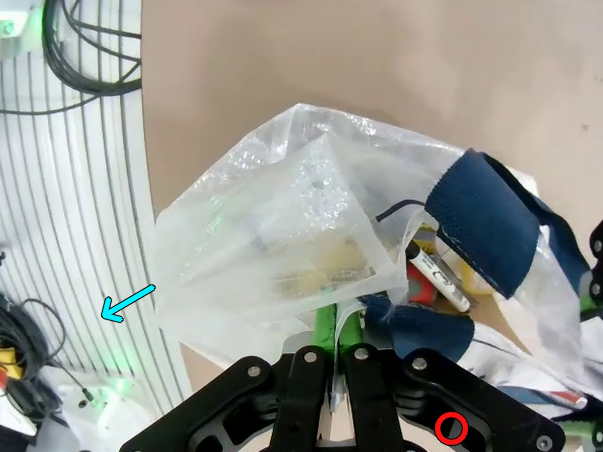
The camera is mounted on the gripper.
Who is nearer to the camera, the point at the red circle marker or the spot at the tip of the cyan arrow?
The point at the red circle marker
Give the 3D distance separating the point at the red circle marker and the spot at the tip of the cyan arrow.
25.0 inches
